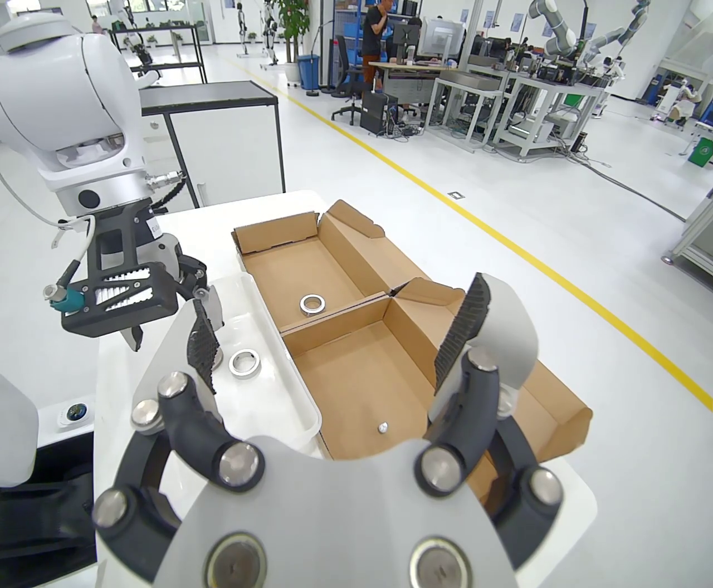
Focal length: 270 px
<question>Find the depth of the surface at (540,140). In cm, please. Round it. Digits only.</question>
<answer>315</answer>
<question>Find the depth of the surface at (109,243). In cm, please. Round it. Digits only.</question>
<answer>22</answer>
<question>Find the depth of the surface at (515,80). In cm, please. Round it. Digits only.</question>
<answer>314</answer>
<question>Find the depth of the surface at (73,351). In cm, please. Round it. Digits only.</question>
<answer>119</answer>
